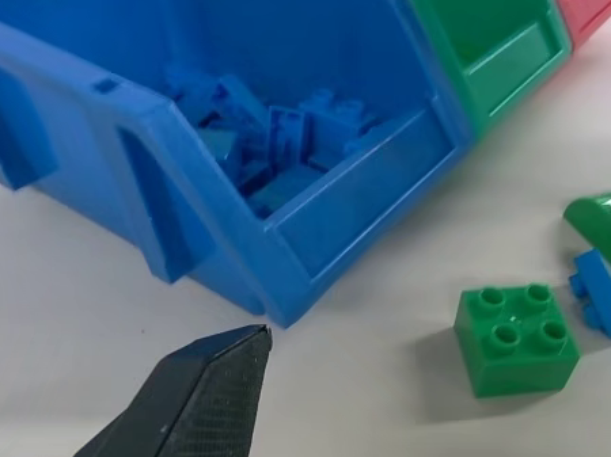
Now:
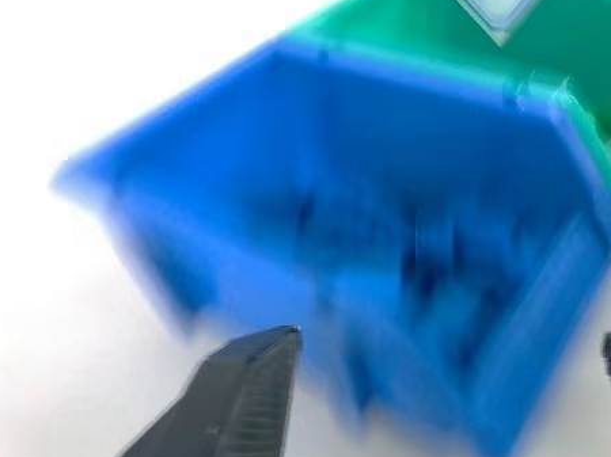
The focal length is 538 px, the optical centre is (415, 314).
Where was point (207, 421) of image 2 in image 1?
on the gripper
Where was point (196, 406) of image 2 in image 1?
on the gripper
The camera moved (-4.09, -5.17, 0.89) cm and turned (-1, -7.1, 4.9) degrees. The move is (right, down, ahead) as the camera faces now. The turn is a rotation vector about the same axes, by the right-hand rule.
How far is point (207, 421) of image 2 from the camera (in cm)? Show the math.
Match in image 1: it moves with the camera, so can't triangulate
Depth by eye ≈ 6.6 cm
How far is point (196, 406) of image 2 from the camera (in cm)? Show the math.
Match in image 1: it moves with the camera, so can't triangulate
Depth by eye ≈ 6.9 cm
